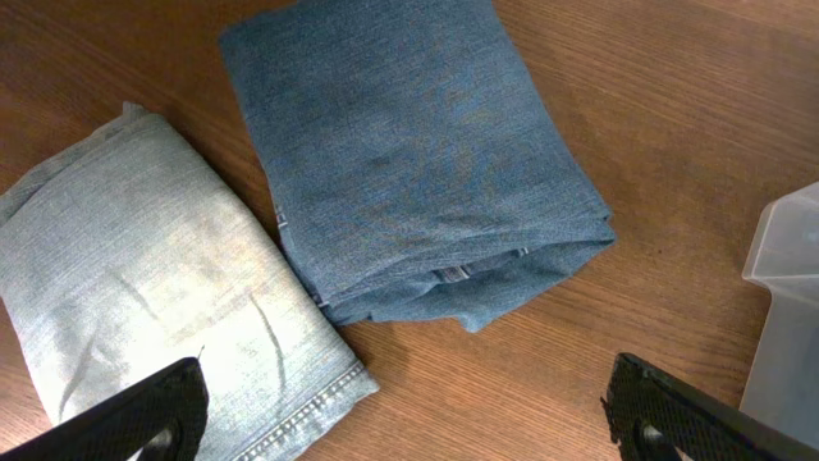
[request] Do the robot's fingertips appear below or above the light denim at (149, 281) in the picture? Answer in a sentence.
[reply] The robot's fingertips appear below the light denim at (149, 281) in the picture.
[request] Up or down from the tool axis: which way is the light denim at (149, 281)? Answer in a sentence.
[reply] In the gripper frame, pointing straight at the light denim at (149, 281) requires the gripper to move down.
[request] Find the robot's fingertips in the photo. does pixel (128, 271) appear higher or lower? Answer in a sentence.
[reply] In the photo, pixel (128, 271) appears higher than the robot's fingertips.
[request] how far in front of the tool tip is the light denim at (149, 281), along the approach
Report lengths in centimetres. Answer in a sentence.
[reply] The light denim at (149, 281) lies ahead of the gripper tips, along the gripper axis, by 15 centimetres.
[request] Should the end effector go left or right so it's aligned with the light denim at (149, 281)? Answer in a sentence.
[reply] Relative to my fingers, the light denim at (149, 281) is on my left.
